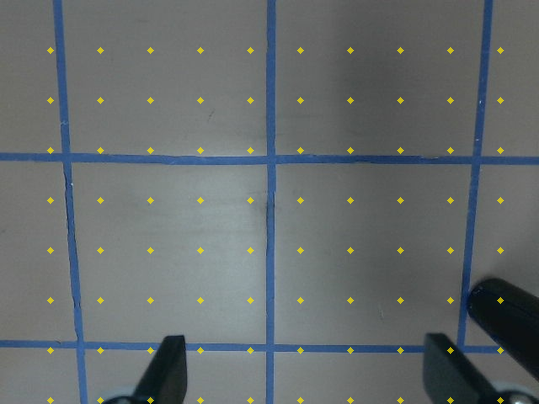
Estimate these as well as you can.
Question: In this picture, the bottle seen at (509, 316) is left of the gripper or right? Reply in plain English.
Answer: That's right.

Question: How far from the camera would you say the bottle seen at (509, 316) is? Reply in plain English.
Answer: 40.9 centimetres, roughly.

